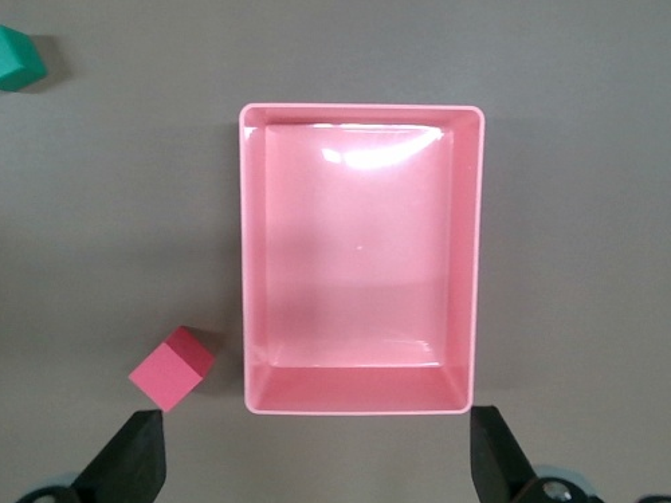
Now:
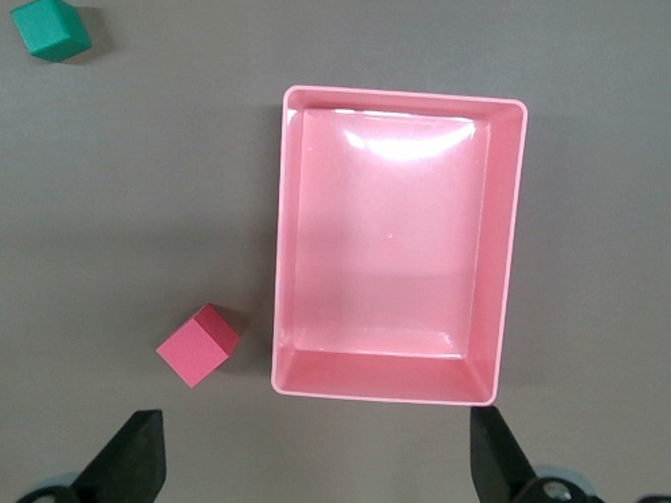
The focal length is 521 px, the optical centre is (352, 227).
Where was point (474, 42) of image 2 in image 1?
[431, 49]
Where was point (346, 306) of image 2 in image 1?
[320, 320]
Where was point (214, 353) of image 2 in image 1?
[187, 376]
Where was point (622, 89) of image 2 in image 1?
[580, 88]
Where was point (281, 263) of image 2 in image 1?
[247, 282]
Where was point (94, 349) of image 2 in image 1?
[68, 379]
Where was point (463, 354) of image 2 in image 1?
[441, 362]
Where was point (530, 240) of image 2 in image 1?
[500, 244]
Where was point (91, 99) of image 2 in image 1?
[51, 127]
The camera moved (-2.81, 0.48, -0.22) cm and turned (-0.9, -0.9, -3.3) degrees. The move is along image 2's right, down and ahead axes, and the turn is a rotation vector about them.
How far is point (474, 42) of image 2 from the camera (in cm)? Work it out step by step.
In image 1: (431, 49)
Lens distortion: small
Without the rotation = (431, 49) rotated by (0.9, 0.9, 3.3) degrees = (450, 44)
Parallax in x = 450 - 474 = -24 px
Pixels from centre = 450 - 352 = 98 px
Depth = (focal length * move right - pixels from centre * move ahead) / parallax = (521 * (-2.81) - 98 * (-0.22)) / (-24) = (-1464.01 - (-21.56)) / (-24) = -1442.45 / (-24) = 60.1 cm
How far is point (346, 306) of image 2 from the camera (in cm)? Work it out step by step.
In image 1: (320, 320)
Lens distortion: small
Without the rotation = (320, 320) rotated by (0.9, 0.9, 3.3) degrees = (323, 310)
Parallax in x = 323 - 346 = -23 px
Pixels from centre = 323 - 352 = -29 px
Depth = (focal length * move right - pixels from centre * move ahead) / parallax = (521 * (-2.81) - (-29) * (-0.22)) / (-23) = (-1464.01 - 6.38) / (-23) = -1470.39 / (-23) = 63.9 cm
